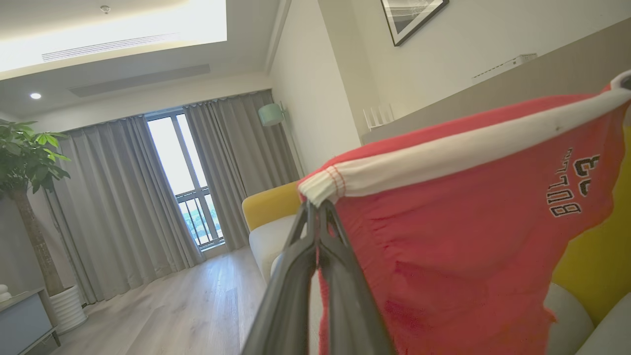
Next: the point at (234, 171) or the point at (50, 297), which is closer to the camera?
point at (50, 297)
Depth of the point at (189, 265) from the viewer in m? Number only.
3.05
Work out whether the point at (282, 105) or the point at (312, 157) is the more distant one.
point at (282, 105)
